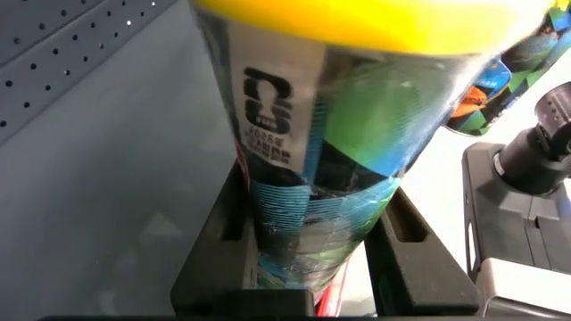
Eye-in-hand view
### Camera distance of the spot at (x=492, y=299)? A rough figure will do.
Around 36 cm.

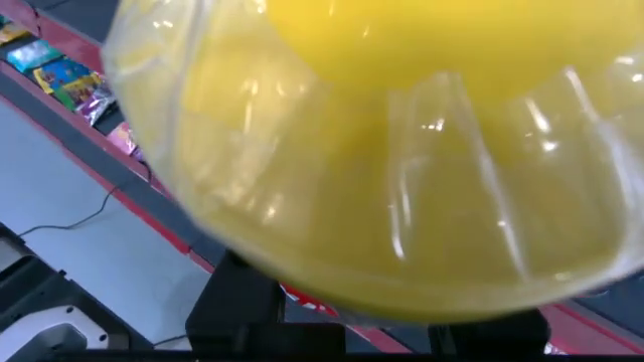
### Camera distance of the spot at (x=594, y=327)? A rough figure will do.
Around 24 cm.

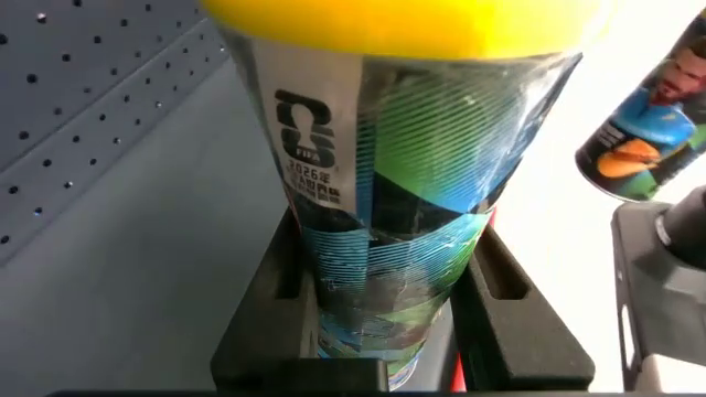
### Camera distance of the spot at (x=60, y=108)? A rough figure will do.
Around 24 cm.

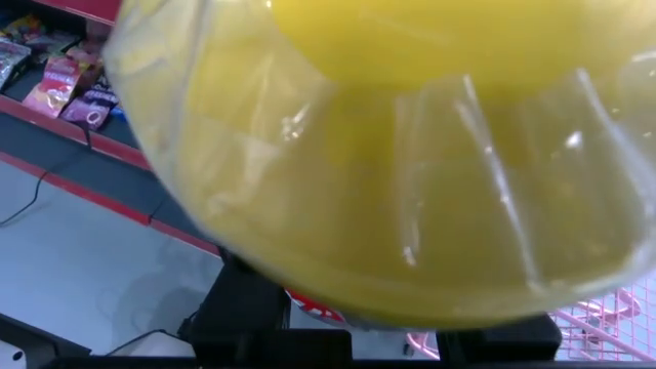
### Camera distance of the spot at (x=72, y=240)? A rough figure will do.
Around 117 cm.

